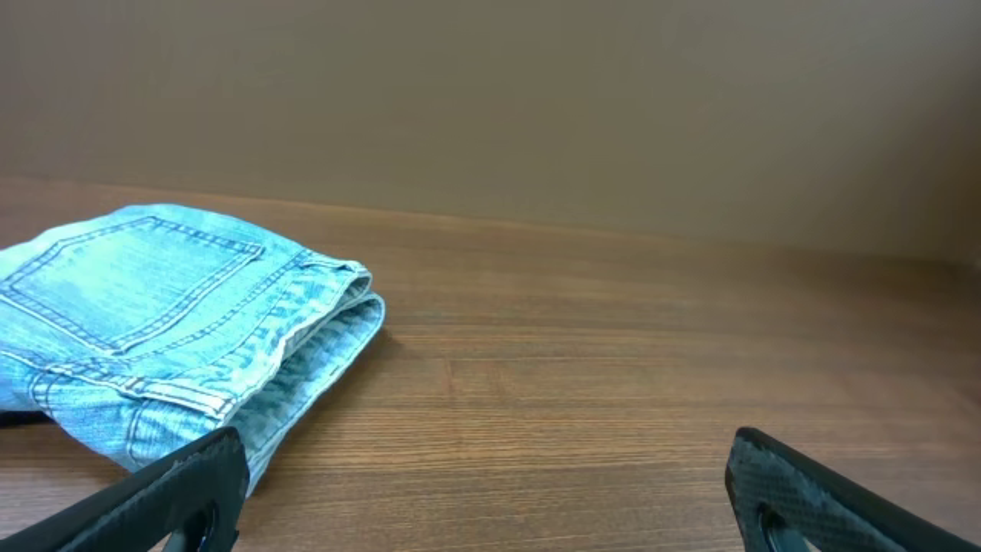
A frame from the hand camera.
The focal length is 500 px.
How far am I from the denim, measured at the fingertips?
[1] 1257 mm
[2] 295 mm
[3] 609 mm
2
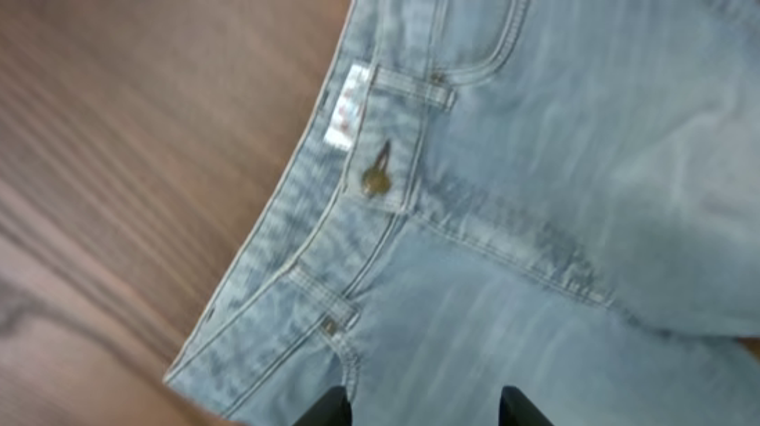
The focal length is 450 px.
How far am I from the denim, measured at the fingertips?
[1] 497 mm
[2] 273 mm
2
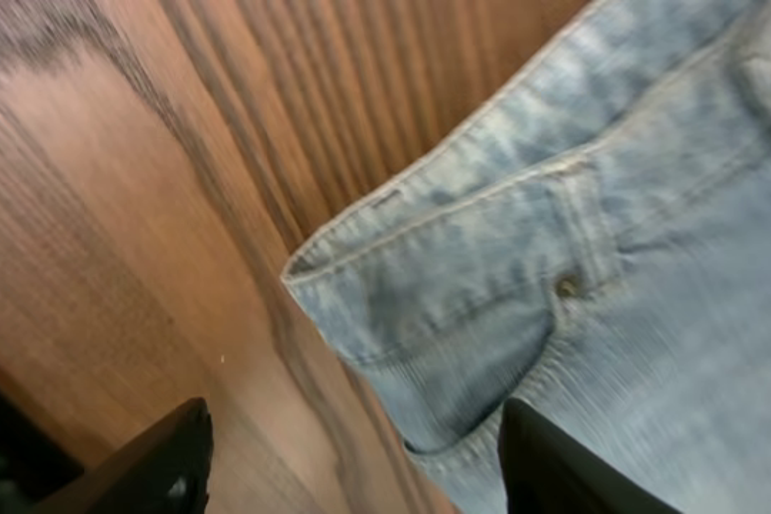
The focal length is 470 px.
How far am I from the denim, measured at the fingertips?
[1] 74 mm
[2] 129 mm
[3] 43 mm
2
